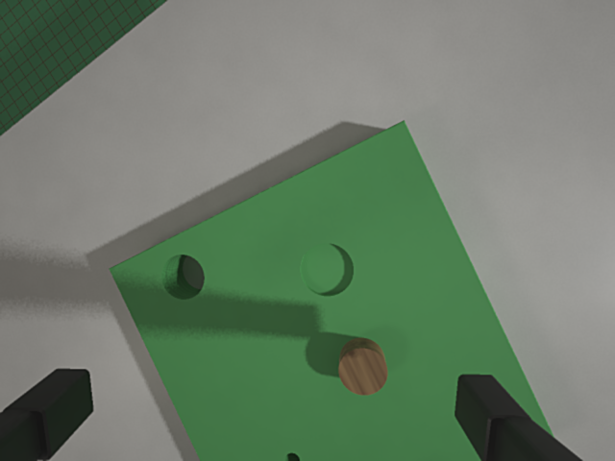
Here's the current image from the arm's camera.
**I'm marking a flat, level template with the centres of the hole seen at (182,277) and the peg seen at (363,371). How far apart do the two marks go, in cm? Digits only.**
8.9

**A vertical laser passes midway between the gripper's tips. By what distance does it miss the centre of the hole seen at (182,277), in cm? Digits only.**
5.9

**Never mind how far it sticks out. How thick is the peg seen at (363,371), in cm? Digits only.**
2.0

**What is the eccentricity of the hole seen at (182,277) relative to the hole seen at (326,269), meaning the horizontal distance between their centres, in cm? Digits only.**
6.7

